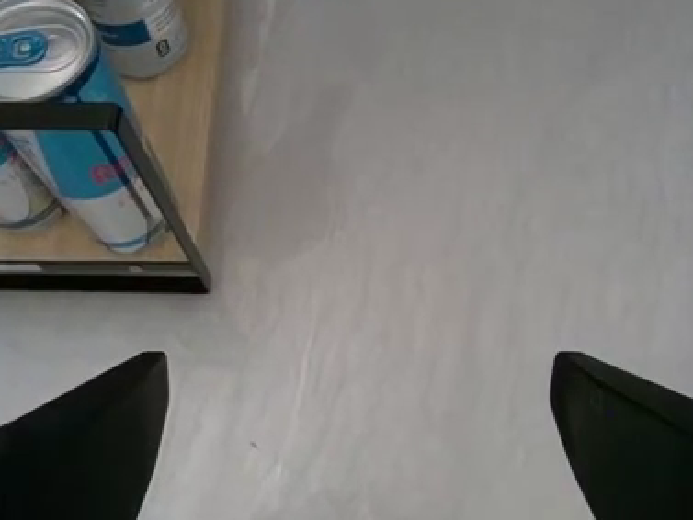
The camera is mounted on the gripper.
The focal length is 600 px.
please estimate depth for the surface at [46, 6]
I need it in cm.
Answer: roughly 21.2cm
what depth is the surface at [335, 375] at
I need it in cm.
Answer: roughly 34.4cm
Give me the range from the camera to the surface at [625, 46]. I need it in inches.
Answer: roughly 17.8in
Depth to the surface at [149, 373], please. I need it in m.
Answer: roughly 0.093m
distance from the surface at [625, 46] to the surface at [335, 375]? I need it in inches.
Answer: roughly 12.8in
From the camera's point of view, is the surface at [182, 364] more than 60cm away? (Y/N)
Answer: N
